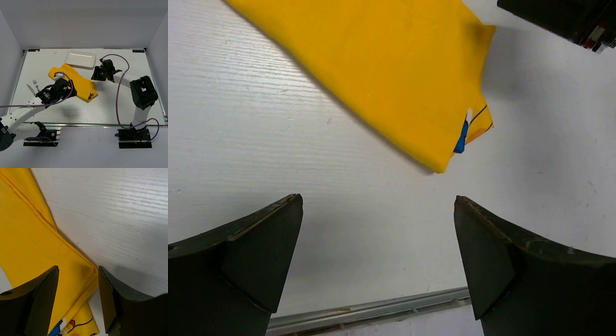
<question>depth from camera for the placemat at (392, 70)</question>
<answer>26.6 cm</answer>
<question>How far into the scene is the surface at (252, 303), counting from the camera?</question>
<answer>9.7 cm</answer>
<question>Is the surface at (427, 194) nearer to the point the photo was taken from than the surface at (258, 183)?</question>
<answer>no</answer>
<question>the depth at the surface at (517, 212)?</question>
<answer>38.3 cm</answer>
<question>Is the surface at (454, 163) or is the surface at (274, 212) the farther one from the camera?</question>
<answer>the surface at (454, 163)</answer>
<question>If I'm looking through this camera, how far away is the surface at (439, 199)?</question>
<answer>33.1 cm</answer>
